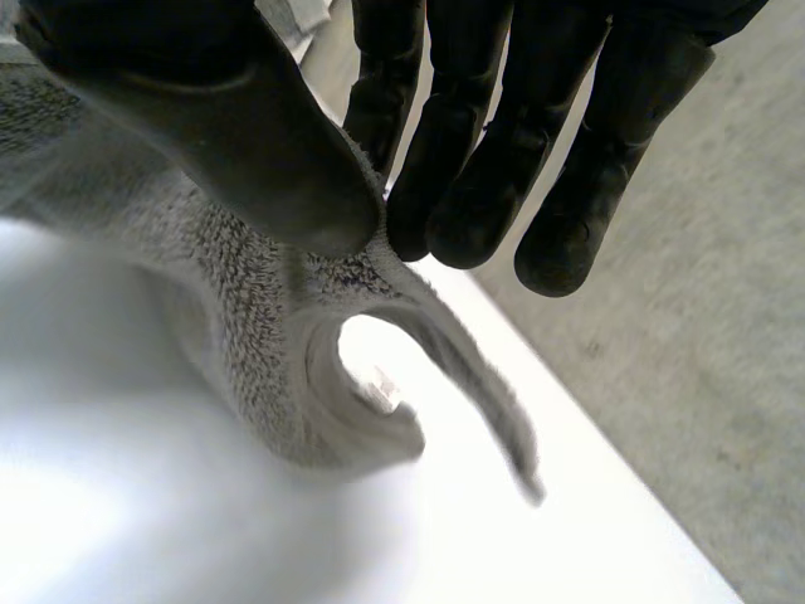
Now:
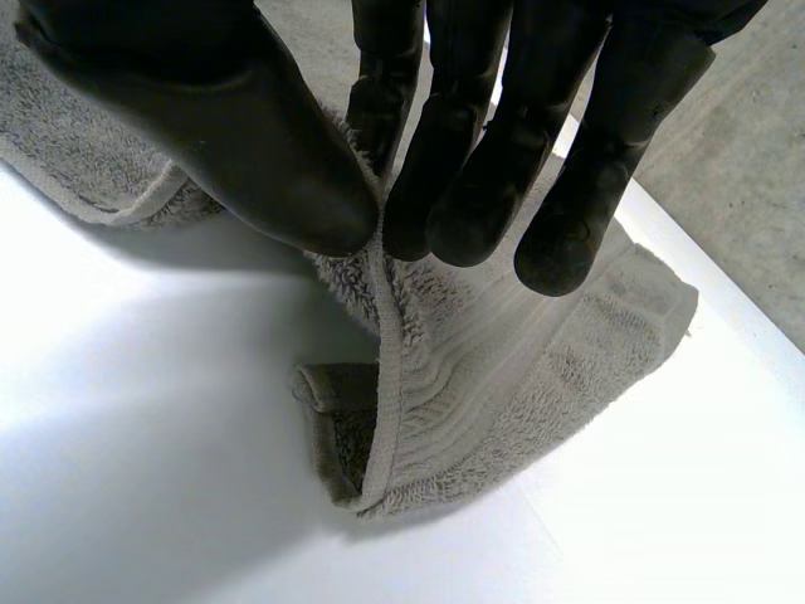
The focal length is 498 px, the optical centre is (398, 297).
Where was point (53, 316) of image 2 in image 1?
out of view
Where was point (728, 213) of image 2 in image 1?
[538, 309]
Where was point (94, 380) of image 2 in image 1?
out of view
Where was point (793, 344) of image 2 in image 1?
[584, 412]
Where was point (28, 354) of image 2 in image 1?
out of view
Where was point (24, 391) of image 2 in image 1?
out of view
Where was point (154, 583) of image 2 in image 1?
out of view
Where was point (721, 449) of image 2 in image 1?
[459, 520]
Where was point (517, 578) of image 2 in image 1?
out of view
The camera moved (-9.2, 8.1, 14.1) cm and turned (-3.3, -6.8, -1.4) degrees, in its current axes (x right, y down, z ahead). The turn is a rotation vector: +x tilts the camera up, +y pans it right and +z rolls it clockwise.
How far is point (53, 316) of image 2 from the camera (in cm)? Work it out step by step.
Match in image 1: out of view, so can't triangulate
Depth by eye: about 13.5 cm
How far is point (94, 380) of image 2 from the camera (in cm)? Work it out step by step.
Match in image 1: out of view, so can't triangulate
Depth by eye: about 13.1 cm
